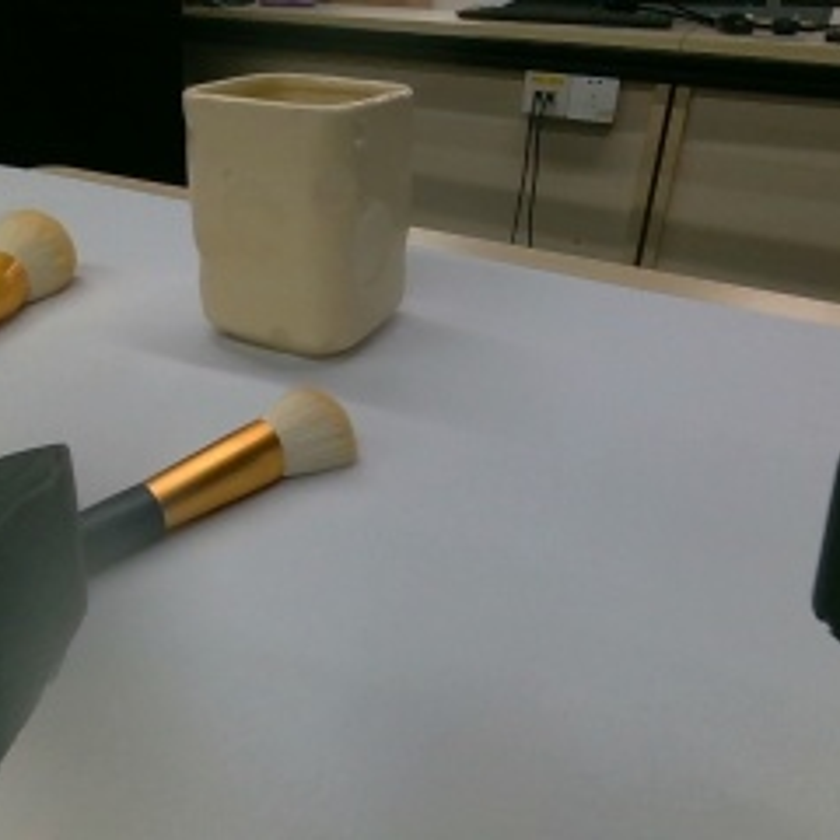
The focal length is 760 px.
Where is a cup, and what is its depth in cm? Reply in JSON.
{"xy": [295, 134], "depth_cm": 29.0}
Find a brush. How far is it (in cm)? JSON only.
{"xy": [22, 271], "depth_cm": 37.6}
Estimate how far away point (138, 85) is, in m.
1.375
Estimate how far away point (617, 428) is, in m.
0.299
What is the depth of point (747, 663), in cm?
20.0
